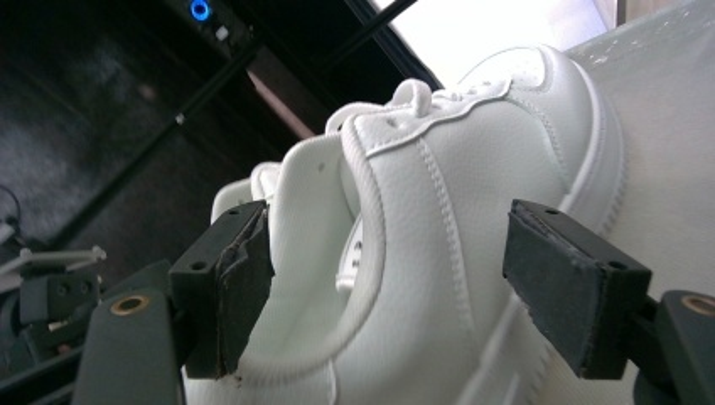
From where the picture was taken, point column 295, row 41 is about 162.6cm away.
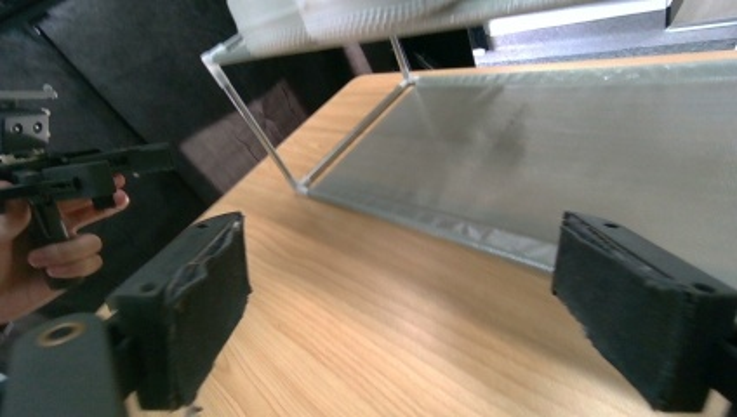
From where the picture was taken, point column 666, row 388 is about 6.2cm away.
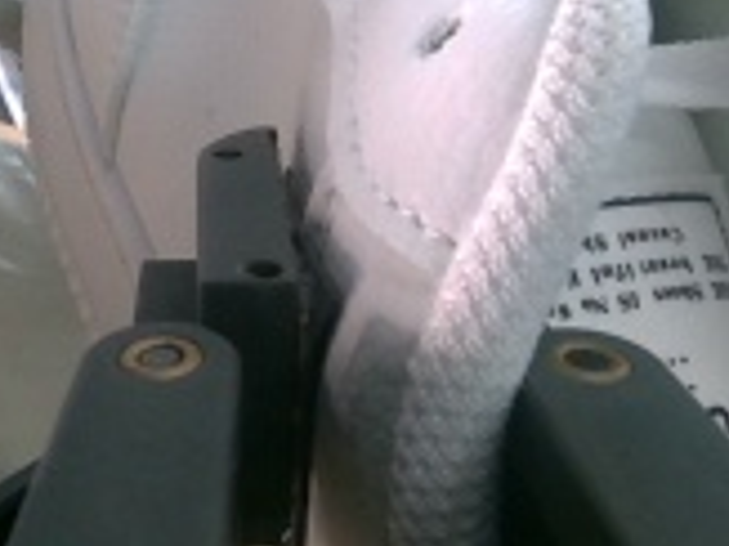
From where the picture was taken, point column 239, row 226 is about 9.0cm away.
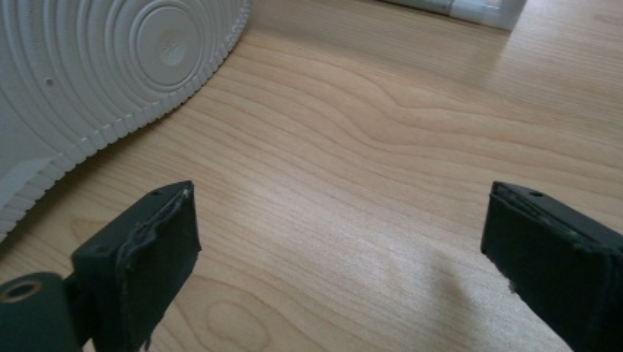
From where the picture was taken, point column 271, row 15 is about 20.7cm away.
